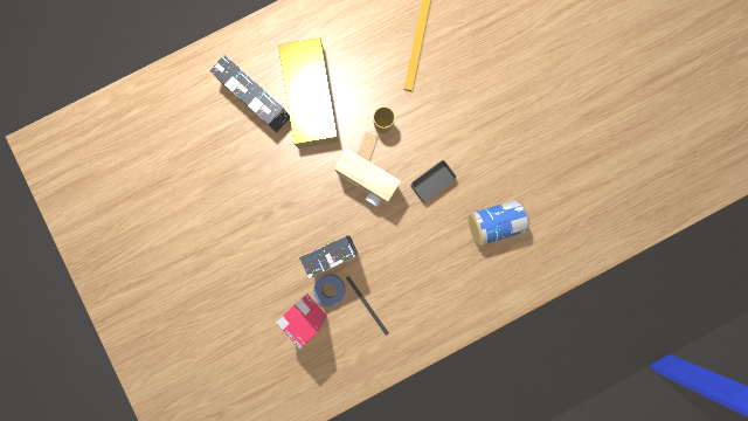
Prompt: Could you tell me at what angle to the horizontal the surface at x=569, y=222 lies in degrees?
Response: approximately 0 degrees

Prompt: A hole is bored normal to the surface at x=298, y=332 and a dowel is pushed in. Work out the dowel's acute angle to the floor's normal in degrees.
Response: approximately 0 degrees

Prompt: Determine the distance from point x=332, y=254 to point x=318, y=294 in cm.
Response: approximately 15.1cm

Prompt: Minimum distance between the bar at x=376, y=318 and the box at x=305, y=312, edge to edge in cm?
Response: approximately 8.2cm

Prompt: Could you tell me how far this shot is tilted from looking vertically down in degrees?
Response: approximately 3 degrees

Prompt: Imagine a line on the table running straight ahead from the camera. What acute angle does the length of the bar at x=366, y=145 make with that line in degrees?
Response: approximately 19 degrees

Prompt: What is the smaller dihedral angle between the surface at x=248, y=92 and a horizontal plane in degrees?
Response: approximately 0 degrees

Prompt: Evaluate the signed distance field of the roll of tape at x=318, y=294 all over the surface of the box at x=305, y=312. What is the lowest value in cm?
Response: approximately 0.9cm

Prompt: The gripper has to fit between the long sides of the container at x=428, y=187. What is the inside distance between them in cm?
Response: approximately 5.1cm

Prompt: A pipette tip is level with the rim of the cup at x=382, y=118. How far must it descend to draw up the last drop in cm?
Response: approximately 6.0cm

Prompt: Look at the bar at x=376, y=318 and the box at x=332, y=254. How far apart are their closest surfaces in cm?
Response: approximately 3.6cm

